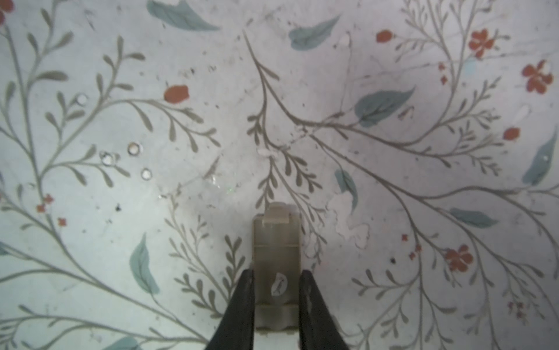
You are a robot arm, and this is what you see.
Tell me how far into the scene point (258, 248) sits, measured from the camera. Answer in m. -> 0.094 meters
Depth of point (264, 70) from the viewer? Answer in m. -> 0.091 meters
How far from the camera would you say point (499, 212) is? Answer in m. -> 0.105 meters
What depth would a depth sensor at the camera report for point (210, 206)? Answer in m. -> 0.094 meters
